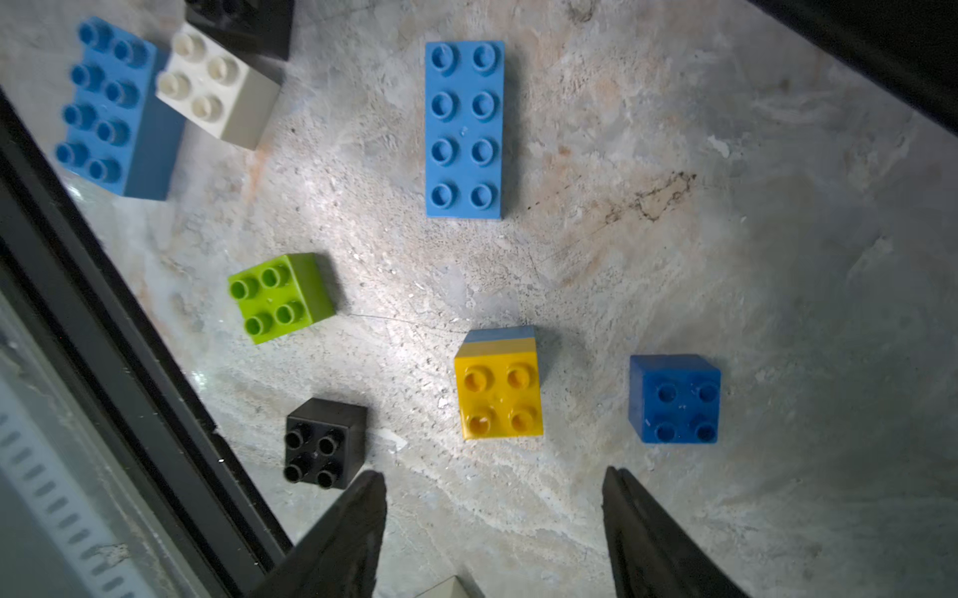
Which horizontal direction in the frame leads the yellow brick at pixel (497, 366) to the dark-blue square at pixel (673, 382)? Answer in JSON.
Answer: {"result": "right"}
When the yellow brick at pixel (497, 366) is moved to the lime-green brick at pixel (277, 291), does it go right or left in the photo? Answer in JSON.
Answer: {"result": "left"}
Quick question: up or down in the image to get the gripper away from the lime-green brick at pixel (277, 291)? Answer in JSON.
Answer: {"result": "down"}
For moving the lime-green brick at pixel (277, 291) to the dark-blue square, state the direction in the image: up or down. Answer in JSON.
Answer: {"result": "down"}
